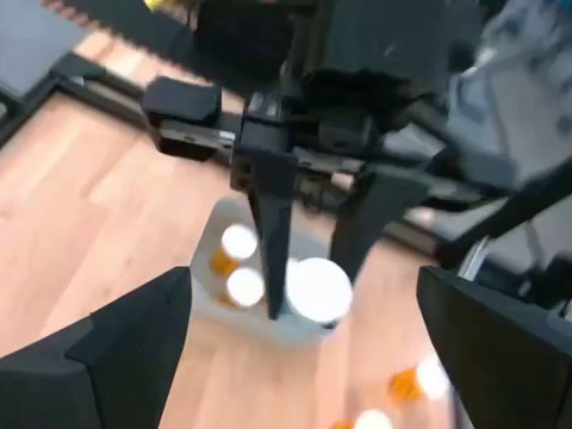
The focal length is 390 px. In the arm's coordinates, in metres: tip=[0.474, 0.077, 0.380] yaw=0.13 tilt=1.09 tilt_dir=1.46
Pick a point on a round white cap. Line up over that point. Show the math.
Round white cap: pixel (318, 287)
Spot straight below the gripper: below the image
Offset right in the image: about 0.025 m
Offset up in the image: about 0.023 m
Image right, in the arm's axes = (cos(yaw), sin(yaw)) = (cos(0.13), sin(0.13)) = (0.992, 0.130)
Image up, in the arm's axes = (-sin(yaw), cos(yaw)) = (-0.130, 0.992)
Move = offset right * image right + offset up * image up = 0.025 * (0.992, 0.130) + 0.023 * (-0.130, 0.992) = (0.022, 0.026) m
New position = tip + move = (0.474, 0.077) + (0.022, 0.026) = (0.496, 0.103) m
Length of the move = sqrt(0.022^2 + 0.026^2) = 0.034 m
Lined up before the move (within 0.02 m)? 0.034 >= 0.02, so no
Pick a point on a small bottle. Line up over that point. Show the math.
Small bottle: pixel (238, 243)
Spot straight below the gripper: below the image
Offset right in the image: about 0.076 m
Offset up in the image: about 0.229 m
Image right, in the arm's axes = (cos(yaw), sin(yaw)) = (cos(0.13), sin(0.13)) = (0.992, 0.130)
Image up, in the arm's axes = (-sin(yaw), cos(yaw)) = (-0.130, 0.992)
Move = offset right * image right + offset up * image up = 0.076 * (0.992, 0.130) + 0.229 * (-0.130, 0.992) = (0.046, 0.237) m
New position = tip + move = (0.474, 0.077) + (0.046, 0.237) = (0.520, 0.314) m
Length of the move = sqrt(0.046^2 + 0.237^2) = 0.241 m
Lined up before the move (within 0.02 m)? 0.241 >= 0.02, so no
